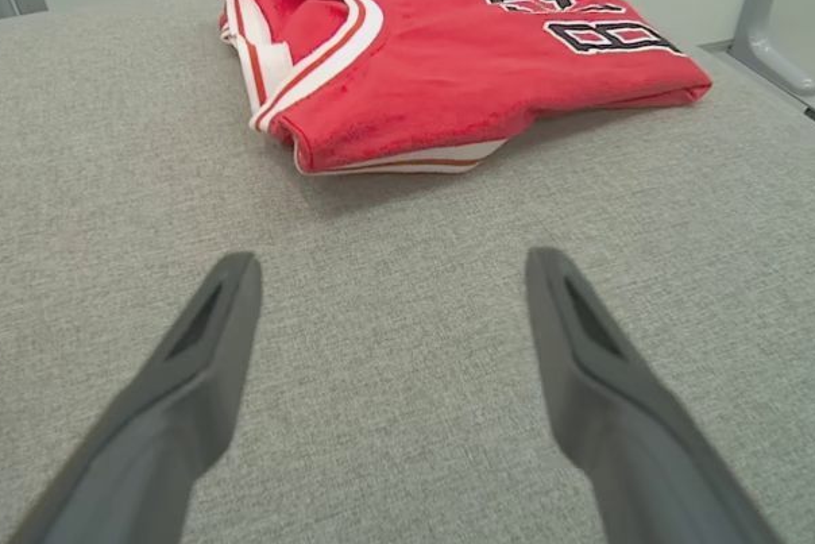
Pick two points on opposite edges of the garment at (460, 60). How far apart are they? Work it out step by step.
True span: about 21.1 cm
Opposite edges: (243, 67), (682, 53)
Span in pixels = sqrt((682 - 243)^2 + (67 - 53)^2) = 439 px
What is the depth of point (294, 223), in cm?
26.0
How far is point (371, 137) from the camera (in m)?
0.246
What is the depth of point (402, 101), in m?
0.255
